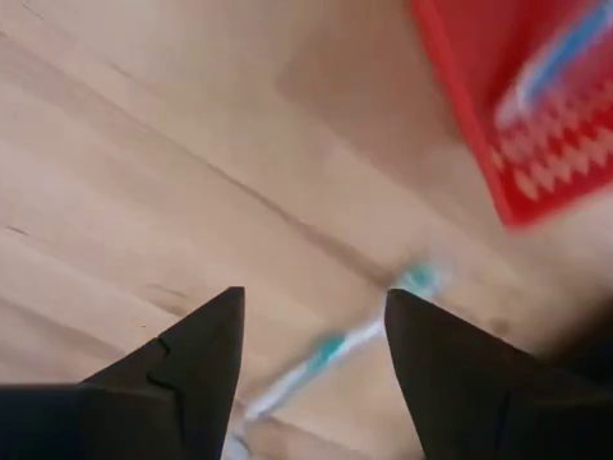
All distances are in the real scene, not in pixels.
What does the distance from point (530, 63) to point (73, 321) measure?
0.27 m

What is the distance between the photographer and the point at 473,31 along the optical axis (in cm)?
18.0

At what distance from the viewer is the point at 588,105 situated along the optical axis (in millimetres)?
189

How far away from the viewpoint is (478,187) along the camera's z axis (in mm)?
223

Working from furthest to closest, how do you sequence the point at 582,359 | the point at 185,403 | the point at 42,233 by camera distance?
1. the point at 582,359
2. the point at 42,233
3. the point at 185,403

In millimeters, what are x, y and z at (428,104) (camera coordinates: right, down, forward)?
(57, -59, 198)

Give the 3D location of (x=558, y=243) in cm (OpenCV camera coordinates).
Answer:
(14.6, 0.8, 24.6)

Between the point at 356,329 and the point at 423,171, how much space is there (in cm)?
10.7

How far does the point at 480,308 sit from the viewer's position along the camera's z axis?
0.27m

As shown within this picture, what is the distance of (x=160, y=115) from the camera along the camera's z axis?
18.6 cm

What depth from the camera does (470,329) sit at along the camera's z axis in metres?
0.08

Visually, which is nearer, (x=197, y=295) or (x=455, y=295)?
(x=197, y=295)

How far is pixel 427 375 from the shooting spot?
0.08 meters

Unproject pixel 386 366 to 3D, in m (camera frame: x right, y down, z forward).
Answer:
(0.053, 0.092, 0.282)

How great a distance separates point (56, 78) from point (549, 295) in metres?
0.30

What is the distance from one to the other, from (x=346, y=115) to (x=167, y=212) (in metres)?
0.10

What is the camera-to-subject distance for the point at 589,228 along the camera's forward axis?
0.799ft

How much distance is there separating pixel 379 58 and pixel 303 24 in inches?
1.45

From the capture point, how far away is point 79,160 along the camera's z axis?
19.1 cm

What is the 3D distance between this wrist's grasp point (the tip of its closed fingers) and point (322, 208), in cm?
11.3

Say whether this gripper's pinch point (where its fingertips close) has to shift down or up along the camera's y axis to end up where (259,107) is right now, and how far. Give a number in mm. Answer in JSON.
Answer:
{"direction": "up", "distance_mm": 75}

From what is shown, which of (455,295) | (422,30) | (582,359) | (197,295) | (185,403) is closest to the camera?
(185,403)

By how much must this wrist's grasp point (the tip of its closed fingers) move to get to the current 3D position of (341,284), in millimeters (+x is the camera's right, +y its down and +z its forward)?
(15, 13, 134)

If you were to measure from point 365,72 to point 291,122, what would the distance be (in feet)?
0.13

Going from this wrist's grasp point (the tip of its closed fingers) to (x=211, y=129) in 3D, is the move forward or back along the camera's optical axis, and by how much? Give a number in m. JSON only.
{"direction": "forward", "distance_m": 0.082}

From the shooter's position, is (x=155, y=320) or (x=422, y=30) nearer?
(x=422, y=30)

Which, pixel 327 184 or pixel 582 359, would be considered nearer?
pixel 327 184
